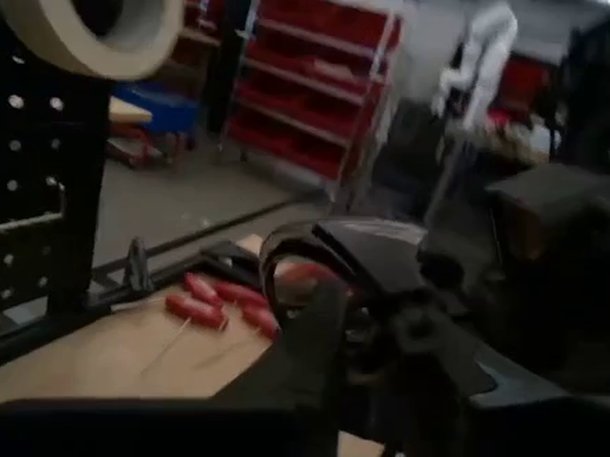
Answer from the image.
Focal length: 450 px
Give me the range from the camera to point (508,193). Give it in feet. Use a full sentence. The z-distance from the camera to point (508,193) is 0.6 feet.
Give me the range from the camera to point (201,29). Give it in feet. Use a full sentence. The z-distance from the camera to point (201,29) is 11.7 feet.
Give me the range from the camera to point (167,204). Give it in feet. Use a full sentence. The z-distance from the camera to point (167,204) is 8.9 feet.
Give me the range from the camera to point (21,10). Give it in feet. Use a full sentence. The z-distance from the camera to point (21,10) is 0.8 feet.
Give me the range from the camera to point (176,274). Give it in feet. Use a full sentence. The z-distance from the camera to point (176,274) is 1.9 feet.
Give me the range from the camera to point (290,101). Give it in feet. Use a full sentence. The z-distance from the camera to point (290,101) is 11.2 feet.
